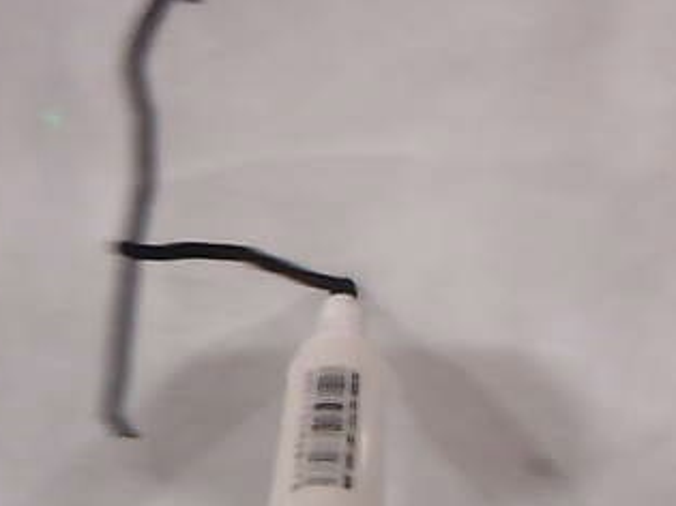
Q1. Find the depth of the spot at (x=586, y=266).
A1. Roughly 160 millimetres from the viewpoint.

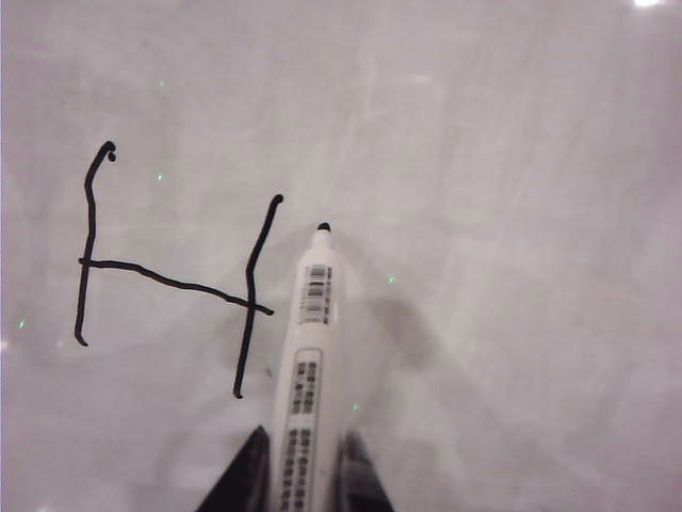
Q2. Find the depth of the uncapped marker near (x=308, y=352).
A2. Roughly 110 millimetres from the viewpoint.

